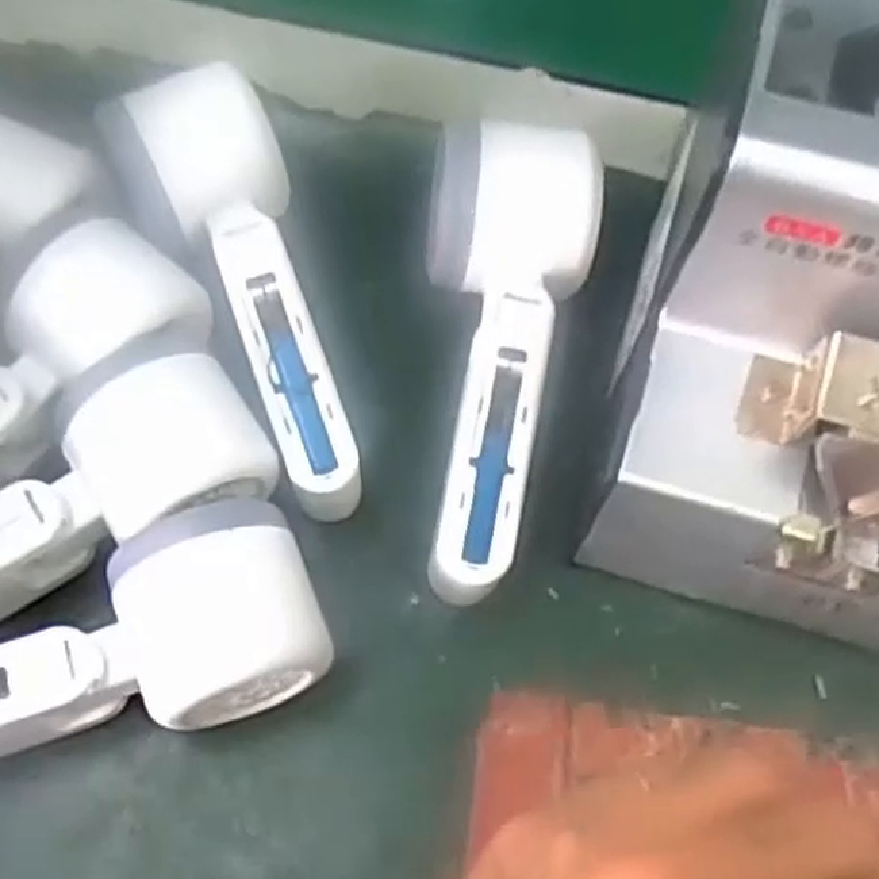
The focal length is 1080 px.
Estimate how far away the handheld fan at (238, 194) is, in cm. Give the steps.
Opposite edges: (159, 78), (353, 511)
True size: about 16.2 cm
Apparent size = sqrt((353 - 159)^2 + (511 - 78)^2) = 474 px
Depth = focal length * true size / apparent size = 1080 * 16.2 / 474 = 36.9 cm
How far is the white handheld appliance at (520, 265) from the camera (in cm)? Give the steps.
Opposite edges: (520, 124), (474, 603)
True size: about 16.0 cm
Apparent size = sqrt((520 - 474)^2 + (603 - 124)^2) = 481 px
Depth = focal length * true size / apparent size = 1080 * 16.0 / 481 = 35.9 cm
